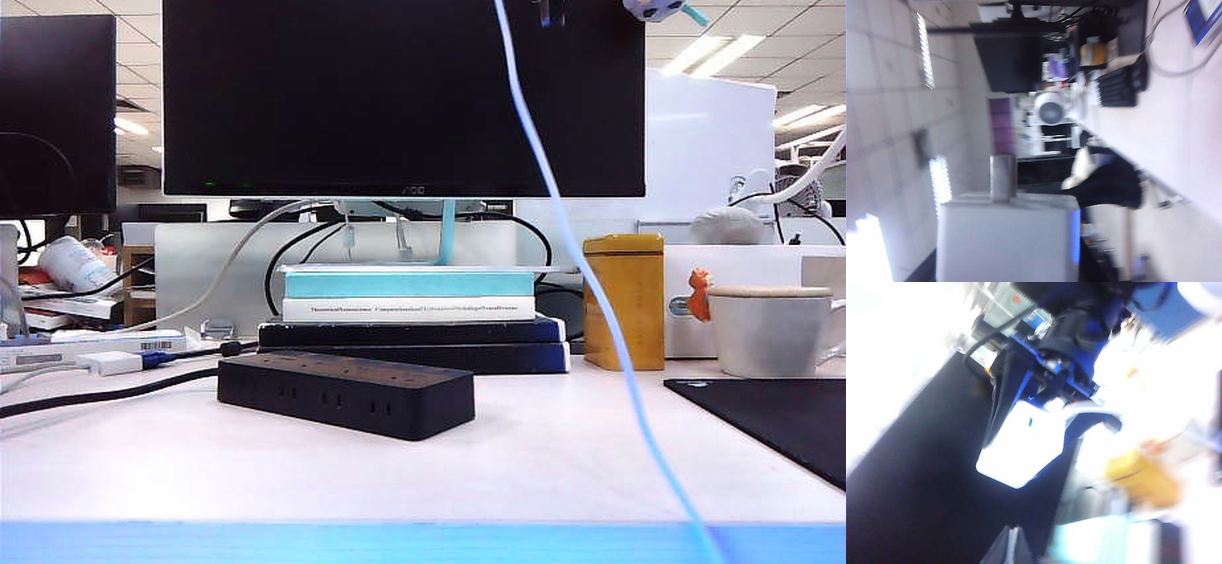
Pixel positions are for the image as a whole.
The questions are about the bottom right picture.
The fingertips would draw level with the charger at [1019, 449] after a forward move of 4.1 inches.
